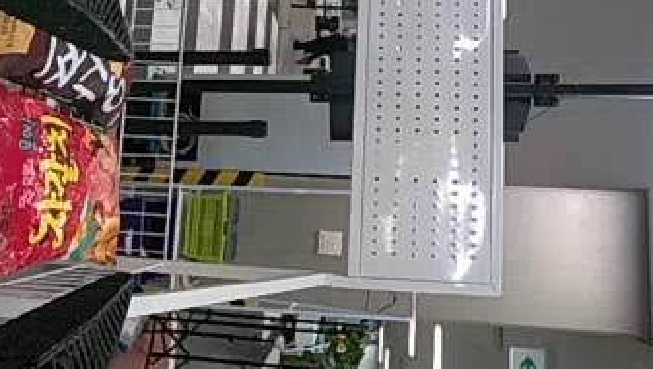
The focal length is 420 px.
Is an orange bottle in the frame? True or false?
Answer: False
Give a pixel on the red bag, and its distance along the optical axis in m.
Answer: column 18, row 175, 0.35 m
